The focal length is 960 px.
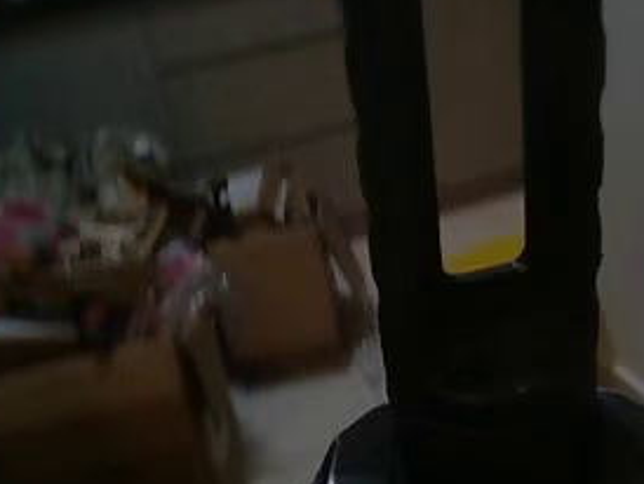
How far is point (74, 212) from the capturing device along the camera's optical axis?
124.1 centimetres

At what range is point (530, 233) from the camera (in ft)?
0.27

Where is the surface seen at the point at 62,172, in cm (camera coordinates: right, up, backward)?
(-35.5, 9.7, -136.4)

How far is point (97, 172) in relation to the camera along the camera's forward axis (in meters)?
1.34

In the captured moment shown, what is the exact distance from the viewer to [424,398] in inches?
3.44

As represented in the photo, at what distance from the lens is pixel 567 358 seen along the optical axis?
86mm

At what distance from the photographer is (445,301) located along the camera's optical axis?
0.09m

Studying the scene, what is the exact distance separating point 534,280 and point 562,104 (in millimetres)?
16

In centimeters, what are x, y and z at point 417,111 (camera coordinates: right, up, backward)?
(0.8, 1.1, -7.8)

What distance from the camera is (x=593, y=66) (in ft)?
0.26

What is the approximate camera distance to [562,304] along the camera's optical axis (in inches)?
3.32

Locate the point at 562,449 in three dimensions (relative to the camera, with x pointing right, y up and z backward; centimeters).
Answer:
(2.2, -1.9, -8.7)

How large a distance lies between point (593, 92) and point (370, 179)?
20 millimetres

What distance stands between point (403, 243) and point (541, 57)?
0.065 feet

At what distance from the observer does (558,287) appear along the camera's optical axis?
84 millimetres
